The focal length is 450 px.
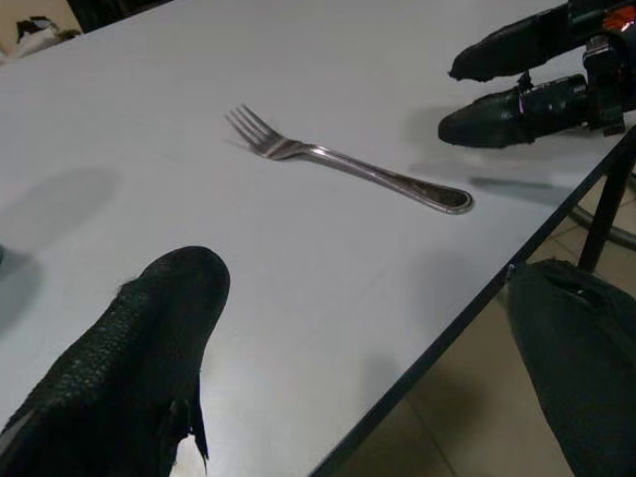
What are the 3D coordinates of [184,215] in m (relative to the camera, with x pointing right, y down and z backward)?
(-0.083, -0.014, -0.276)

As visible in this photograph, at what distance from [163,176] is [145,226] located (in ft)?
0.168

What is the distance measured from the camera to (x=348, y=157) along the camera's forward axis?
11.30 inches

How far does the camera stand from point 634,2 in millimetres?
177

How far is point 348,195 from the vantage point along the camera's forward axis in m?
0.263

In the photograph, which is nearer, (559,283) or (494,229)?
(559,283)

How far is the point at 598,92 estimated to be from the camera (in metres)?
0.189

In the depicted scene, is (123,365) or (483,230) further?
(483,230)

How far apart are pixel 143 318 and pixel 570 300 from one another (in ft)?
0.236

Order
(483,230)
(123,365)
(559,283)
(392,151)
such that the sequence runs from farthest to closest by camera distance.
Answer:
(392,151) → (483,230) → (559,283) → (123,365)

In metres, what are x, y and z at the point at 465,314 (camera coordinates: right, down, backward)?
(0.068, 0.035, -0.202)

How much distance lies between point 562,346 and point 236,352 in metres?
0.152

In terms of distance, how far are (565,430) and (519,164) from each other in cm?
21.3

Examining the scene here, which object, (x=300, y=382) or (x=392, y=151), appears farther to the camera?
(x=392, y=151)

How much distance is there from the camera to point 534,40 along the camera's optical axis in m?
0.220

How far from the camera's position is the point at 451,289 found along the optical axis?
0.208m

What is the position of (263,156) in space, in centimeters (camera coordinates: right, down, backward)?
(-3.8, -5.6, -30.6)

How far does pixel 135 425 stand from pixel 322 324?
0.145 metres

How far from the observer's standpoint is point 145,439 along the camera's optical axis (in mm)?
65

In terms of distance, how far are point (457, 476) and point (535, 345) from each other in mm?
825

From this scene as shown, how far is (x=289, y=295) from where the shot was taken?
0.219m

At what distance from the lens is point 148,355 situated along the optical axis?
6.5 cm

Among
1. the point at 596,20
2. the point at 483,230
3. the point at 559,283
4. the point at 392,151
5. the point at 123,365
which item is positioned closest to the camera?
the point at 123,365
